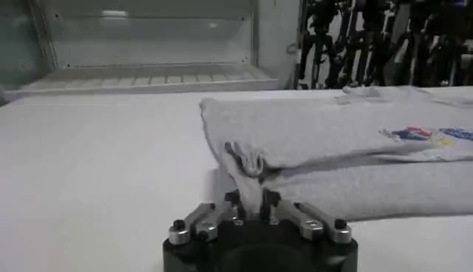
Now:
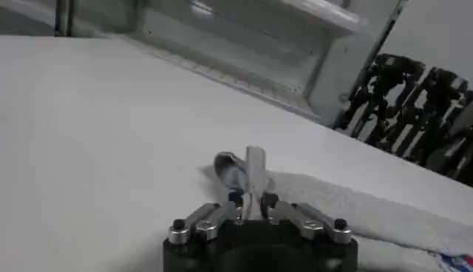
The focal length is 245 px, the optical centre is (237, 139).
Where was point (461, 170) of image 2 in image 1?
[414, 70]
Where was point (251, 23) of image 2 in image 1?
[170, 12]
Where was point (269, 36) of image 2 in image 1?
[194, 19]
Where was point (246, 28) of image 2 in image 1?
[167, 20]
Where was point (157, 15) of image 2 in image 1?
[66, 43]
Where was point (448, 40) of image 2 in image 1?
out of view
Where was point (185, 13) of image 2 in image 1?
[96, 29]
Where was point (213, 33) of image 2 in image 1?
[137, 38]
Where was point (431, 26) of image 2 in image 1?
out of view
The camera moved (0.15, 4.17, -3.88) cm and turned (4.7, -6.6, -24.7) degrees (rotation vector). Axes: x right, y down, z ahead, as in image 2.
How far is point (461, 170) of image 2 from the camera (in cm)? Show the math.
Same point in image 1: (414, 70)
Lens distortion: small
With the camera's turn undone = (414, 70) rotated by (-4.7, 6.6, 24.7) degrees = (469, 178)
Parallax in x = 469 - 461 = 8 px, too small to triangulate
Depth ≈ 115.5 cm
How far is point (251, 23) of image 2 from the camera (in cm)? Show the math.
Same point in image 1: (170, 12)
Lens distortion: small
With the camera's turn undone = (170, 12) rotated by (-4.7, 6.6, 24.7) degrees = (252, 28)
Parallax in y = 28 - 23 = 5 px, too small to triangulate
Depth ≈ 119.3 cm
